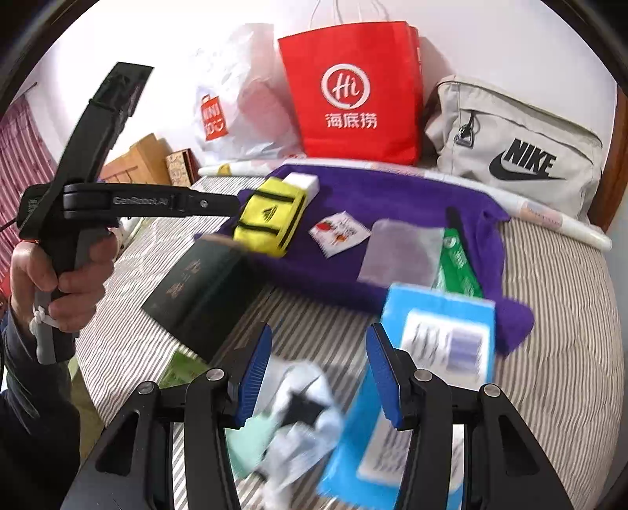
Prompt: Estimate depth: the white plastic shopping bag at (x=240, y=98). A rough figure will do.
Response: 35 cm

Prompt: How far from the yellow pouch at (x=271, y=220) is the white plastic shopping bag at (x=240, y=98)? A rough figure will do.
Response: 28 cm

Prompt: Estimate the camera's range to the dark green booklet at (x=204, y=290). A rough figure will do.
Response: 20 cm

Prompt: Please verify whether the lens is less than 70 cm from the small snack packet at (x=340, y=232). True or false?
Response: True

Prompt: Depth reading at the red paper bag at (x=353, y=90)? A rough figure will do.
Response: 32 cm

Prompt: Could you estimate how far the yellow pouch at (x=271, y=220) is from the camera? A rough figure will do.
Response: 29 cm

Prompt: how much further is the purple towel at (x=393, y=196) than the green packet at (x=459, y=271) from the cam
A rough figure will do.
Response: 11 cm

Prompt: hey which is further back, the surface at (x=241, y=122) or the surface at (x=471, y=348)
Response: The surface at (x=241, y=122)

